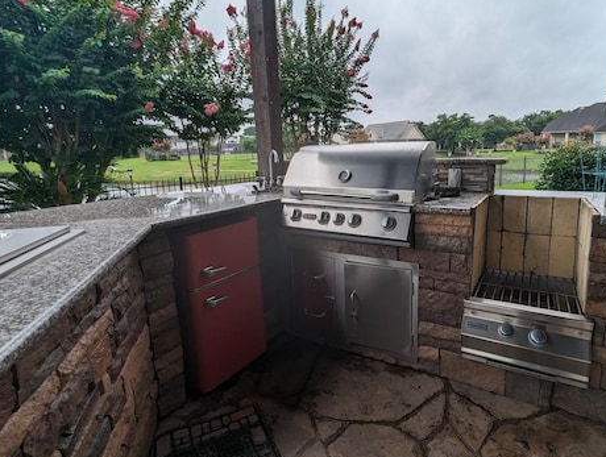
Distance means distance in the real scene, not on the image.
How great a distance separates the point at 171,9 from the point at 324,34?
179 cm

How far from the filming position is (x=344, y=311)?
8.04 ft

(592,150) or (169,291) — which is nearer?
(169,291)

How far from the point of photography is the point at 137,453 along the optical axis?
1706 mm

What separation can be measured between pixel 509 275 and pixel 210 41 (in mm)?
3858

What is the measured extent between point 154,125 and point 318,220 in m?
2.54

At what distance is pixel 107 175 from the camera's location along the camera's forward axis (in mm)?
4021

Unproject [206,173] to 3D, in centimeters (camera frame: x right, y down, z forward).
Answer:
(-120, -72, 435)

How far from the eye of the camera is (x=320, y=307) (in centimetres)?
257

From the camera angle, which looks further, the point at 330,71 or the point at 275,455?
the point at 330,71

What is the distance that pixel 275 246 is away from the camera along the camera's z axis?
277 centimetres

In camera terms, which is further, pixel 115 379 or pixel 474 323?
pixel 474 323

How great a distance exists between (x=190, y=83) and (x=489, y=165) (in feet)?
10.2

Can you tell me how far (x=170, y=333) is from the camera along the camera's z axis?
81.0 inches

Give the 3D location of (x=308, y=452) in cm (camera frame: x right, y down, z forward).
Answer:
(4, 110, 179)

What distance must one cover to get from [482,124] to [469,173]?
2.77m

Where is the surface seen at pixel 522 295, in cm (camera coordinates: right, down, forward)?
(135, 40, 203)

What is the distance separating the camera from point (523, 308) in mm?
1837

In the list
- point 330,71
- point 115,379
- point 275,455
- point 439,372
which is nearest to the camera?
point 115,379

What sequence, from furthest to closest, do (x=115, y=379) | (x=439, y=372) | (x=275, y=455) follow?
1. (x=439, y=372)
2. (x=275, y=455)
3. (x=115, y=379)

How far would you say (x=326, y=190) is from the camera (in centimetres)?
233

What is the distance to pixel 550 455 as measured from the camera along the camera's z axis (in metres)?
1.64

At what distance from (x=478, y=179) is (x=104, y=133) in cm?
367
